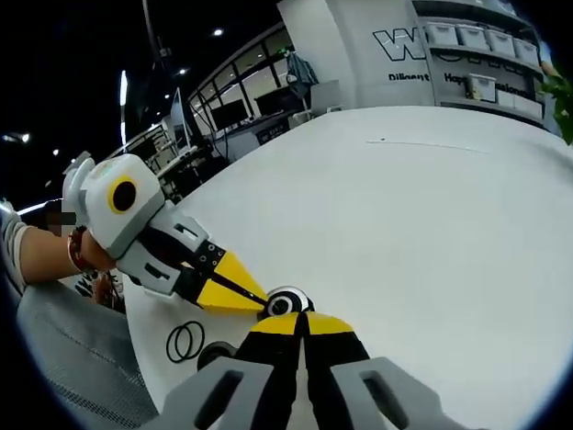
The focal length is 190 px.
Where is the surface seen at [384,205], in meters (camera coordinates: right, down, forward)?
(0.114, -0.012, 0.209)

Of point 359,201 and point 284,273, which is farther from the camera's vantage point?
point 359,201

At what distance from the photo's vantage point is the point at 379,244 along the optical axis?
16.6cm

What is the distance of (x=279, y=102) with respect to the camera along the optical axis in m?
2.405

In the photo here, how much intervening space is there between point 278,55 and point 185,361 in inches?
158.27

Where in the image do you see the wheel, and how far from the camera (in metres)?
(287, 299), 0.137 metres

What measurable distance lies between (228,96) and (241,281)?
4922mm

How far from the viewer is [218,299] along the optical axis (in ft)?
0.410

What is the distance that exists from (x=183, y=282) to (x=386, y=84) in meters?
1.265

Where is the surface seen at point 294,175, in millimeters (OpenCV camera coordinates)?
(15, -77, 372)

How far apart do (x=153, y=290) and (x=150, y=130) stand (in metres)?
5.988

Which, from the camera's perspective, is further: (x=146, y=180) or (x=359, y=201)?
(x=359, y=201)

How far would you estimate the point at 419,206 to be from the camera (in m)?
0.184

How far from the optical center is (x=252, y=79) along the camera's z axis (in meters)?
3.307

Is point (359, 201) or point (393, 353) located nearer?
point (393, 353)

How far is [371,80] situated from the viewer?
179.8 cm

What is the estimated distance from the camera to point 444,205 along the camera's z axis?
0.167 meters

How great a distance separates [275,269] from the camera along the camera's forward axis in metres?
0.189
